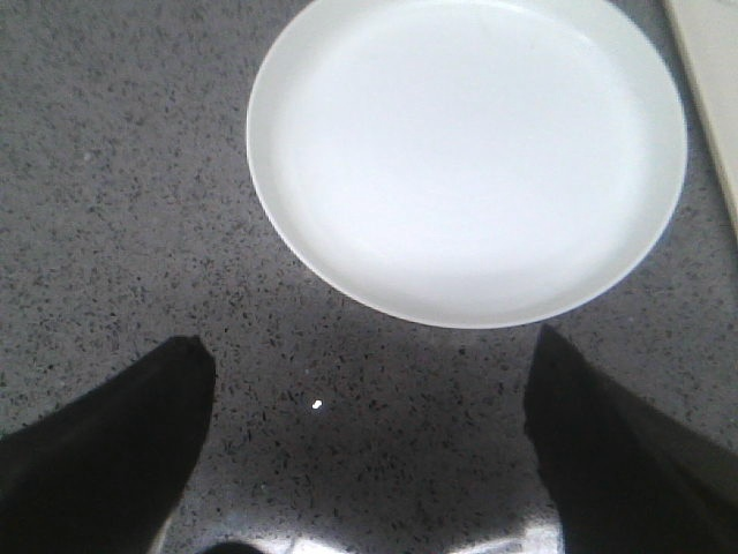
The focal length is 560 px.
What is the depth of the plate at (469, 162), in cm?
23.1
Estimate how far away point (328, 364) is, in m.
0.228
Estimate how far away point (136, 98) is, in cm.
27.9
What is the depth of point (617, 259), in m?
0.226
